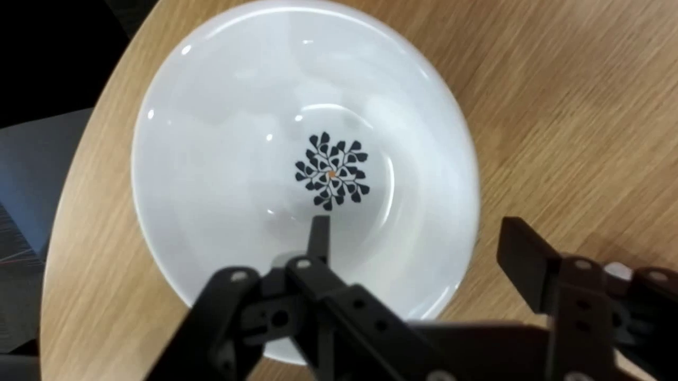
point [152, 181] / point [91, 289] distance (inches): 6.4
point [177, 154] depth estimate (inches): 6.7
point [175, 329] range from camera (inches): 10.4
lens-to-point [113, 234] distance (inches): 10.2
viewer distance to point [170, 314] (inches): 10.3
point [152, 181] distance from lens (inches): 6.6
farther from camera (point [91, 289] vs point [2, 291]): point [2, 291]
